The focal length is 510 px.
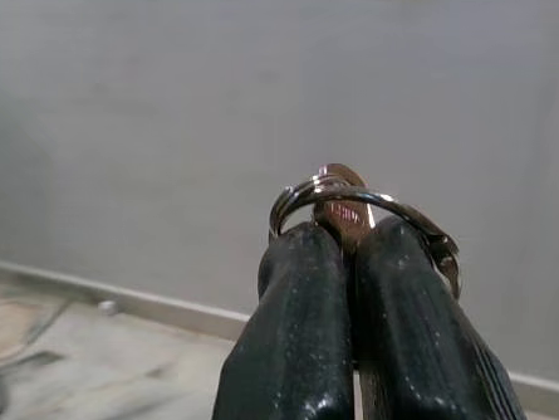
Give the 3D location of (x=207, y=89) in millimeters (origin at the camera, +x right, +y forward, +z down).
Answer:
(-132, 950, -221)

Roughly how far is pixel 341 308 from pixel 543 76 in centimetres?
83.3

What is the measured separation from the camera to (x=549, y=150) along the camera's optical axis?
784mm

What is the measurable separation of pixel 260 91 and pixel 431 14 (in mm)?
312

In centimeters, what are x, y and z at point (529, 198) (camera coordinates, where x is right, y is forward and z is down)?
(41.0, 81.7, -1.9)

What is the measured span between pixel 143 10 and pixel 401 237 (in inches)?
37.61

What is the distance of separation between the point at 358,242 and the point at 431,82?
2.574 ft

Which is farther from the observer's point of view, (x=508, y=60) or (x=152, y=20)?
(x=152, y=20)

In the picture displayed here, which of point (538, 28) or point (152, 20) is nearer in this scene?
point (538, 28)

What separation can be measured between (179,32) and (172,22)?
0.02m

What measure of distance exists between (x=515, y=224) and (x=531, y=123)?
170mm

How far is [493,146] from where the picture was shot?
810 millimetres

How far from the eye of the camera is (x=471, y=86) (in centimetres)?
79.5

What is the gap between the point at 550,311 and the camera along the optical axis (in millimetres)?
881

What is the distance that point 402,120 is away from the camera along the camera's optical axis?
844 mm

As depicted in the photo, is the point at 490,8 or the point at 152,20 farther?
the point at 152,20

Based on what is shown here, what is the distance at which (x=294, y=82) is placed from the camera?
0.88 m

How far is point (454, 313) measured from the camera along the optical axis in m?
0.07

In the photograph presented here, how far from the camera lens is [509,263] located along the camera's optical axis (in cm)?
87.4

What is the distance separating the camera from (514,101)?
78.3 cm

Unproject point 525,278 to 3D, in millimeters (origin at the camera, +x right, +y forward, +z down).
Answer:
(434, 875, 121)
